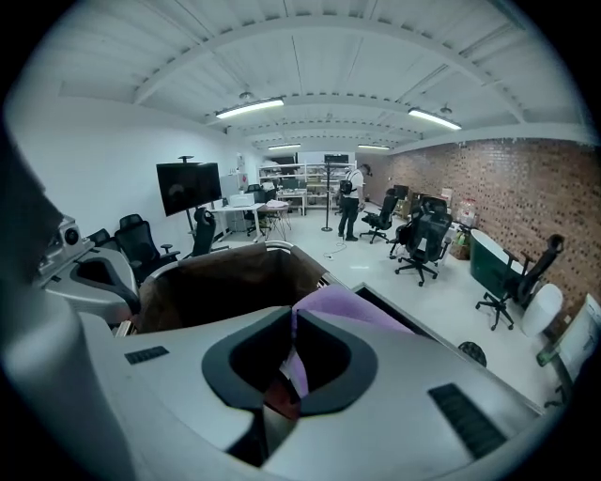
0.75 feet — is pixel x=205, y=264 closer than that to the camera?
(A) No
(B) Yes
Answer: (A) No
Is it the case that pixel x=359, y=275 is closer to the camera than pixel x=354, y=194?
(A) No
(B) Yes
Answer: (B) Yes
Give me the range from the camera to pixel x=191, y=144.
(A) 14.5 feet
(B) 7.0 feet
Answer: (B) 7.0 feet
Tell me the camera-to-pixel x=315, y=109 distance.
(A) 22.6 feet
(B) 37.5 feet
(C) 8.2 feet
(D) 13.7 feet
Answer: (C) 8.2 feet
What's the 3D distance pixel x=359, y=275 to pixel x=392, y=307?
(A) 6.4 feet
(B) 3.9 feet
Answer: (A) 6.4 feet
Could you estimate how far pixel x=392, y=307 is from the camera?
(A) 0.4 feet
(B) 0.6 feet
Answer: (B) 0.6 feet
